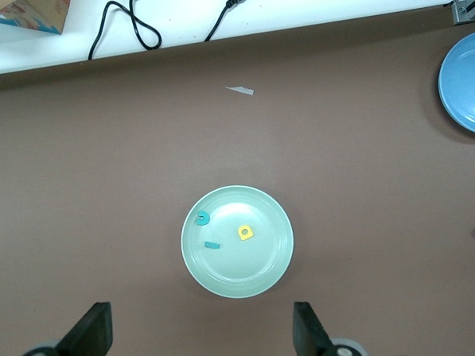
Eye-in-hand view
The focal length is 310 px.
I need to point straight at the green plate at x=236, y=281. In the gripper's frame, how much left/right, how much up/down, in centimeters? 3.4 centimetres to the right, 13.2 centimetres down
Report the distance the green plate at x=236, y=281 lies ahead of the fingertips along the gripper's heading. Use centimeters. 37.9 centimetres
